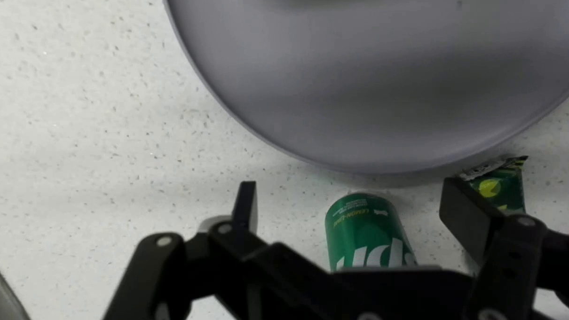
How far away from the viewer does the surface at (530, 119) sit? Reply in plain English.
=> Measured from the camera, the surface at (530, 119) is 21.9 centimeters away.
Between the surface at (389, 191) and the surface at (50, 303), which is nearer the lens? Reply in plain English.
=> Comparing the surface at (50, 303) and the surface at (389, 191), the smaller distance from the camera belongs to the surface at (389, 191).
Can you tell how far the surface at (296, 11) is from the camera? Reply in plain English.
=> Looking through the camera, the surface at (296, 11) is about 20.1 centimeters away.
In this picture, how far from the camera is the surface at (28, 211)? Reply in plain English.
=> The distance between the camera and the surface at (28, 211) comes out to 28.2 centimeters.
